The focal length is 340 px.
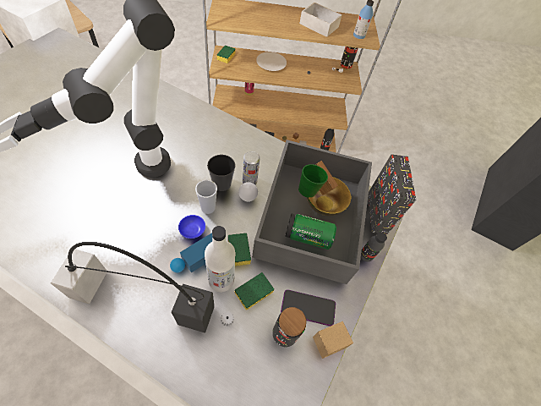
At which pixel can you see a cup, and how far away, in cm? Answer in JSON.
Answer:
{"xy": [314, 176], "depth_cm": 112.7}

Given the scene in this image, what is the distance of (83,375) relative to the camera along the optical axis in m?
1.474

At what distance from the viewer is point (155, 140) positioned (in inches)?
41.92

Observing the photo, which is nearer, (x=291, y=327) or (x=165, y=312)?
(x=291, y=327)

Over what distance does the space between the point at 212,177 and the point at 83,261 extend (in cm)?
44.1

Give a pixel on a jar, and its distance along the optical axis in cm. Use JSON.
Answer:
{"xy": [311, 231], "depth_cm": 104.2}

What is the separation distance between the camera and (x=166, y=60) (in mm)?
2648

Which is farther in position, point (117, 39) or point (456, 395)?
point (456, 395)

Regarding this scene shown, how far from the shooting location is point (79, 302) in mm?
942

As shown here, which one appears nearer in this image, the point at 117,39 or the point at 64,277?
the point at 117,39

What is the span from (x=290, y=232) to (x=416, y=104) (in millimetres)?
2113

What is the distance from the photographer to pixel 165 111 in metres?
1.361

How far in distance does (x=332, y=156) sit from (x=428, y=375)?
1.183 m

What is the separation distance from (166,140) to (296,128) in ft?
4.142

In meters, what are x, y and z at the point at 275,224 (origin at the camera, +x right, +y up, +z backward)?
(0.015, -0.071, -1.132)

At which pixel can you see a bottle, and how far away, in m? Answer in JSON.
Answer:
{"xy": [220, 261], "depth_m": 0.830}

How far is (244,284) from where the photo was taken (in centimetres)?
98.9

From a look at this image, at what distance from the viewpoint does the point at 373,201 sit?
117.7 centimetres

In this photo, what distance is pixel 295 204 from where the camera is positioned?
118.3 cm

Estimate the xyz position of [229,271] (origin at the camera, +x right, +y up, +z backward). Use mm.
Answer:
(-106, -178, -890)
